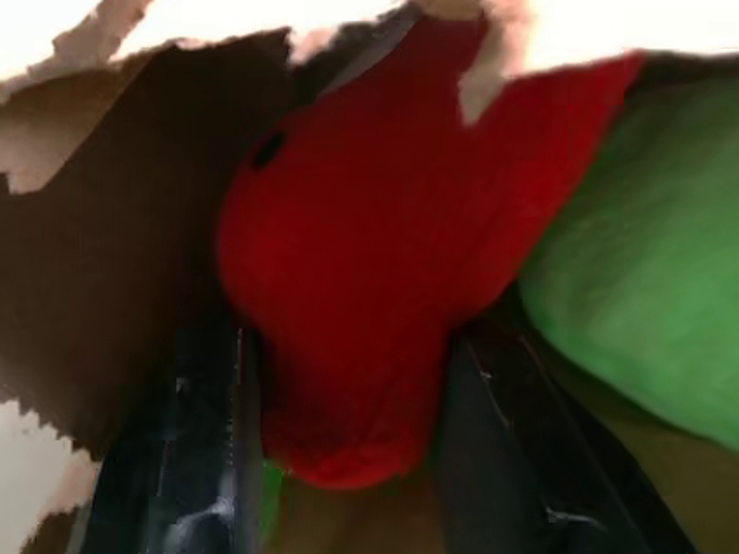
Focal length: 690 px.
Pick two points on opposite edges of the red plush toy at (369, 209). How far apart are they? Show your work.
Real size ≈ 3.3 cm
Edges: (259, 147), (505, 287)
Size in pixels = √((505 - 259)² + (287 - 147)²) = 283 px
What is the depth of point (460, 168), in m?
0.07
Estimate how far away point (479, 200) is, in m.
0.07
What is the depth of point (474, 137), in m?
0.07
